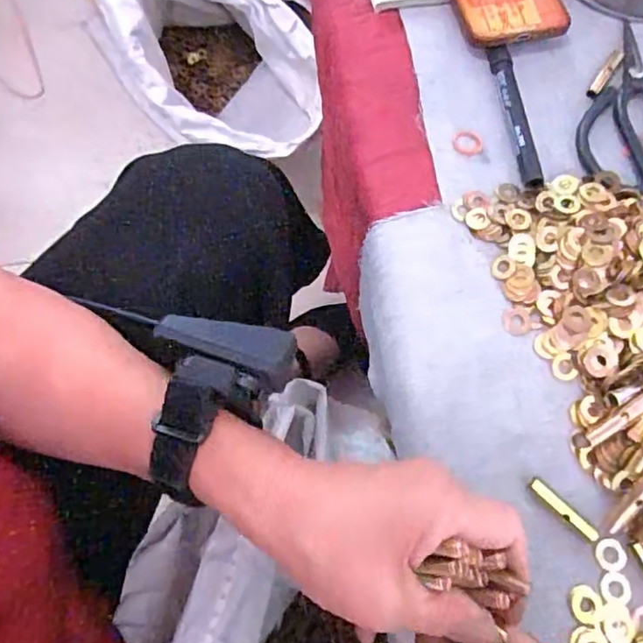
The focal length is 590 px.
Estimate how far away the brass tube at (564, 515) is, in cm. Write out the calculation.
Endpoints: (529, 480), (597, 542)
Real size ≈ 5.1 cm
Size in the image = sqrt((597 - 529)^2 + (542 - 480)^2) = 92 px
Distance = focal length * real size / size in the image = 590 * 5.1 / 92 = 32.7 cm
